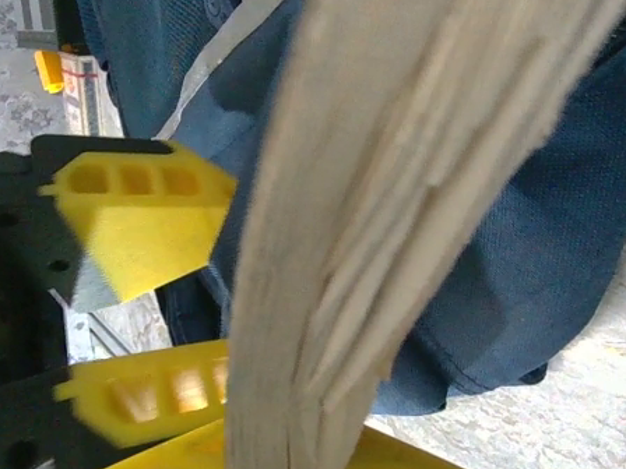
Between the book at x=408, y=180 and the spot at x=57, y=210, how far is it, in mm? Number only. 108
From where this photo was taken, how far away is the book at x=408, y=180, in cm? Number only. 5.9
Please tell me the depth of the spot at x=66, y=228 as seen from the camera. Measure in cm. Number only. 14.2
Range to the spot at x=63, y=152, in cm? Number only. 14.4
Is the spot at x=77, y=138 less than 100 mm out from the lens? Nope
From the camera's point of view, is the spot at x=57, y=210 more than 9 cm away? Yep
